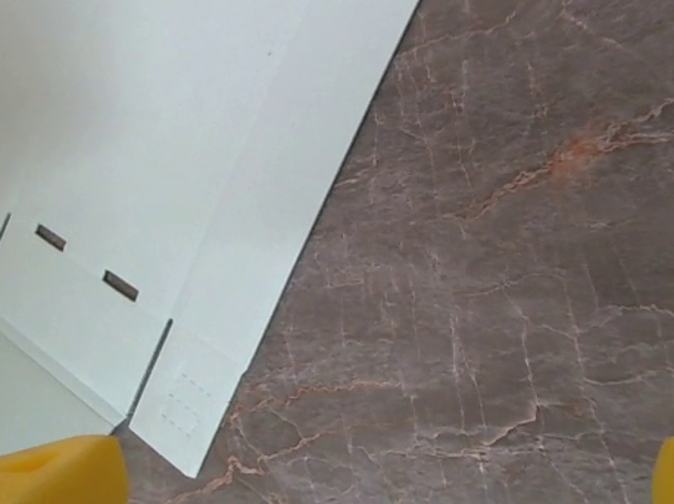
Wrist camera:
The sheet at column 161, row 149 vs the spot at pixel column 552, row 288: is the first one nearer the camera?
nope

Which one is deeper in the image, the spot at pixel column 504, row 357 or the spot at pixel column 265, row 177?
the spot at pixel column 265, row 177

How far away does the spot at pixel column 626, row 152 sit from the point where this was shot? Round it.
16 centimeters

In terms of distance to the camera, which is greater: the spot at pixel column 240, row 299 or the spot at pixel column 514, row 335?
the spot at pixel column 240, row 299

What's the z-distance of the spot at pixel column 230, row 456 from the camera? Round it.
20 centimeters

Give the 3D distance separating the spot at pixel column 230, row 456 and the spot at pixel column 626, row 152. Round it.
16 centimeters

